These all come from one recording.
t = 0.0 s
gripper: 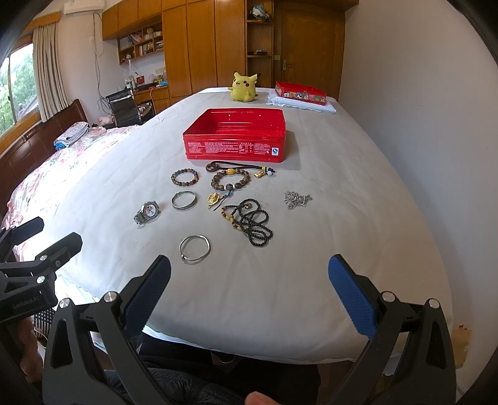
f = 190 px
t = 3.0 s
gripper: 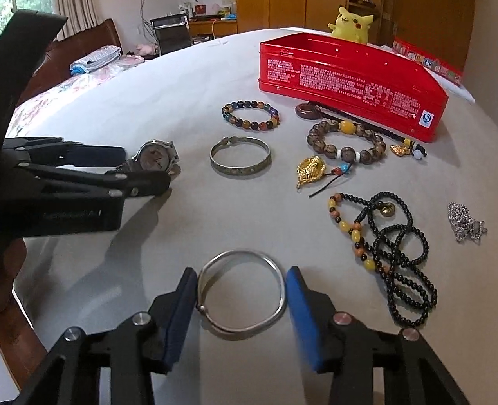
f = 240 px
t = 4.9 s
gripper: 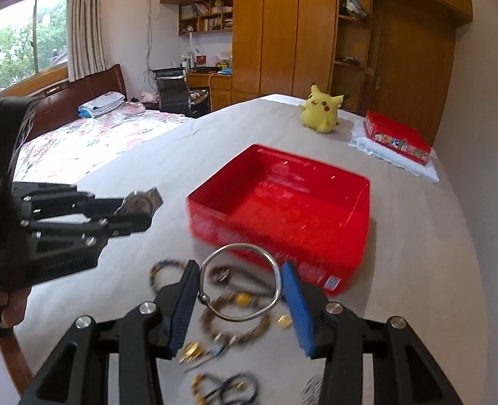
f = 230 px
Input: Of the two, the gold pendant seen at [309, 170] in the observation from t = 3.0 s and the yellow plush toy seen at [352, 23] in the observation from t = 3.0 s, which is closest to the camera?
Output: the gold pendant
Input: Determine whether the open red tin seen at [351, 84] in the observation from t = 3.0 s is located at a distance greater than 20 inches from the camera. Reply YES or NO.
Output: NO
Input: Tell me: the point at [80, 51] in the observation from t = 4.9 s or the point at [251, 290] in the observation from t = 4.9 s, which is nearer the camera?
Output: the point at [251, 290] in the observation from t = 4.9 s
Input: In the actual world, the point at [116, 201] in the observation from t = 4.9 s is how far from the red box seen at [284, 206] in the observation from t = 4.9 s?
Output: about 11.6 inches
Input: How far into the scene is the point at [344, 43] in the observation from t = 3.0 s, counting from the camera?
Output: about 14.6 inches
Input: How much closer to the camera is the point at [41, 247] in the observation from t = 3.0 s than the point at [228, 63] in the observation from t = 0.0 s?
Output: 67.4 inches
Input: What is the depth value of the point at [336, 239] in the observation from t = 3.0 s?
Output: about 5.5 inches
